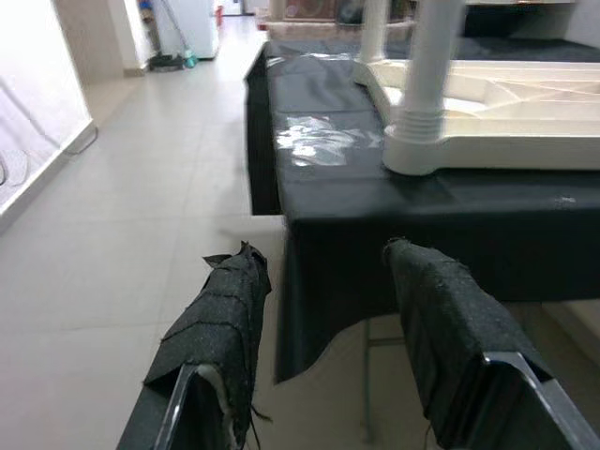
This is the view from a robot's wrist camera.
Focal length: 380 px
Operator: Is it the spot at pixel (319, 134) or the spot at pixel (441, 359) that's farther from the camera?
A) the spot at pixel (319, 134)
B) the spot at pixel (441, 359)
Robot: A)
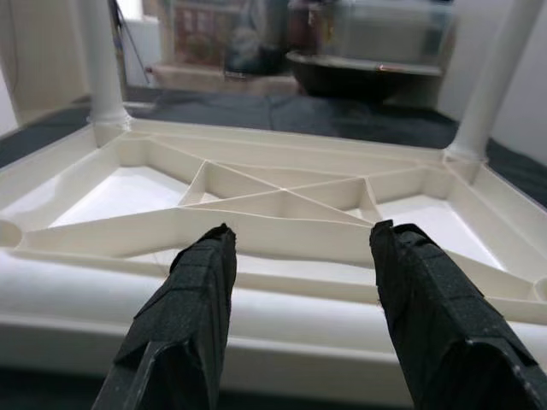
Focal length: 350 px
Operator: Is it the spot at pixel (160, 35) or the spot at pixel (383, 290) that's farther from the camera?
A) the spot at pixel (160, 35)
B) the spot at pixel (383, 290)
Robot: A)
